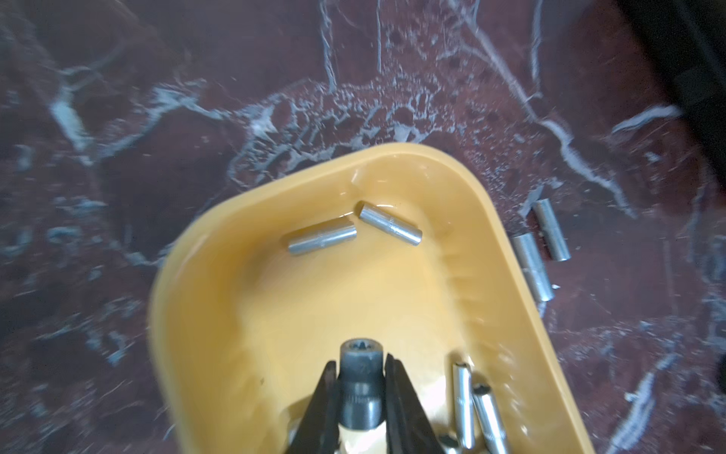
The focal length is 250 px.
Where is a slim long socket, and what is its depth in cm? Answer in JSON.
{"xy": [556, 241], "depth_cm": 19.9}
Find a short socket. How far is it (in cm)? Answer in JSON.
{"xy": [361, 352], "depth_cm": 8.8}
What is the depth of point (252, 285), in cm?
16.8
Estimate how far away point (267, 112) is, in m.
0.186
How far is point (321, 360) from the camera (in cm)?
16.9
